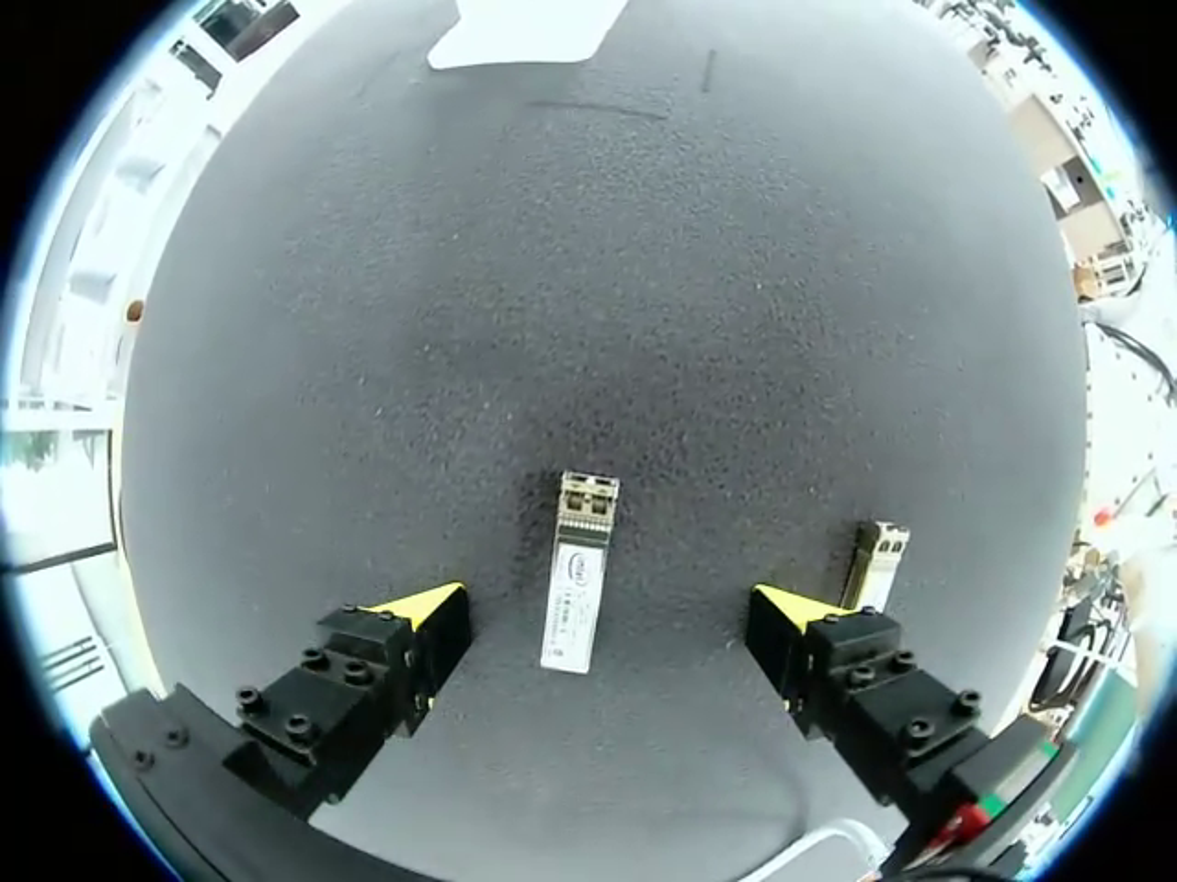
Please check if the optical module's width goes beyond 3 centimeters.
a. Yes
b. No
b
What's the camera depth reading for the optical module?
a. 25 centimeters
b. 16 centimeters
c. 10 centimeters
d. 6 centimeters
c
